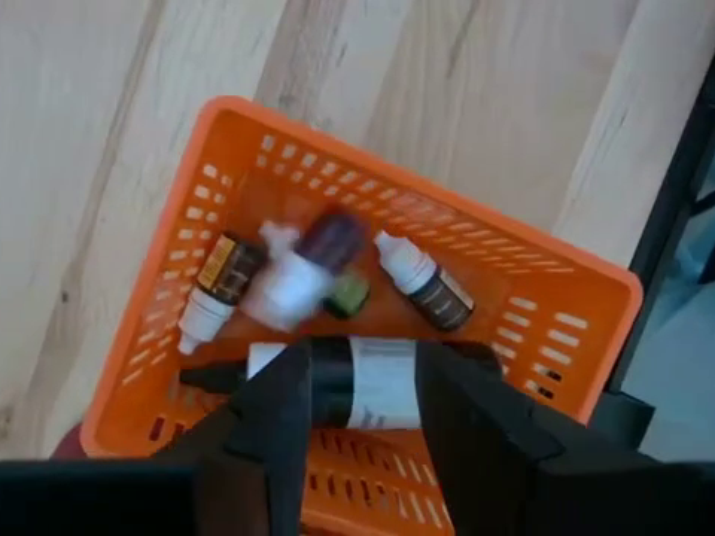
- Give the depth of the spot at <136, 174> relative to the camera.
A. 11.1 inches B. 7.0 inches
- B.
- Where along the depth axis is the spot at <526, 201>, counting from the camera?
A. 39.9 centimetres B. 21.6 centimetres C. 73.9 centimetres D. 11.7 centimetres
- B.
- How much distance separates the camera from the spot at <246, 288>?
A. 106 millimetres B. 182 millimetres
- B.
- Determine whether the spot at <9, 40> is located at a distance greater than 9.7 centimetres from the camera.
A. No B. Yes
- B.
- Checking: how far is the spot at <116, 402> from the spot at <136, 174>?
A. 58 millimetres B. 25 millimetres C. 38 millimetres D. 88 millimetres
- D.
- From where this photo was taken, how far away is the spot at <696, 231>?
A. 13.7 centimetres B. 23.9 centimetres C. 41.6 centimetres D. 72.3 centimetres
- B.
